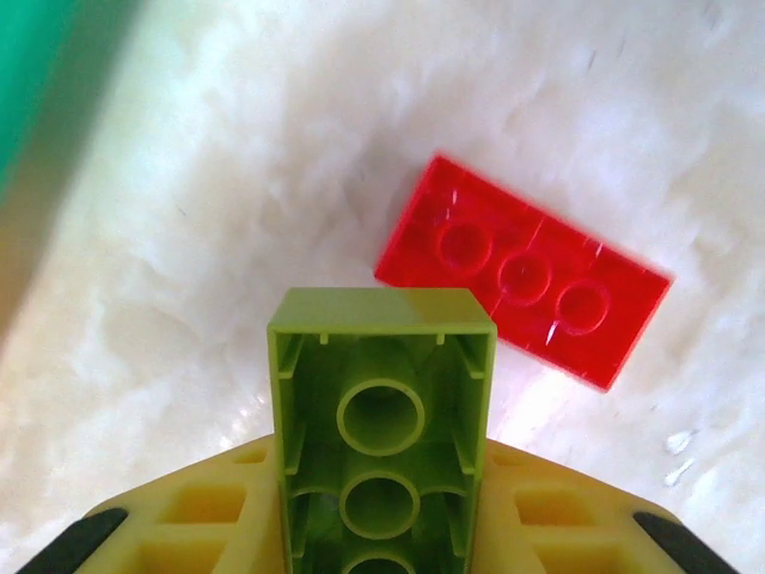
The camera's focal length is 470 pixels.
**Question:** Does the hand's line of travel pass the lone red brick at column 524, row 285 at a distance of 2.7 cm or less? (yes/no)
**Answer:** no

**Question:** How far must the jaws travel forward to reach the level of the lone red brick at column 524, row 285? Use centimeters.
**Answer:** 3.0 cm

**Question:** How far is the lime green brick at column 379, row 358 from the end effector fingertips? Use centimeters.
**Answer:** 3.1 cm

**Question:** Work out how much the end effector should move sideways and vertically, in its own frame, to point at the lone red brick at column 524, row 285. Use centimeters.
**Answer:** 3.4 cm to the right, then 2.5 cm up

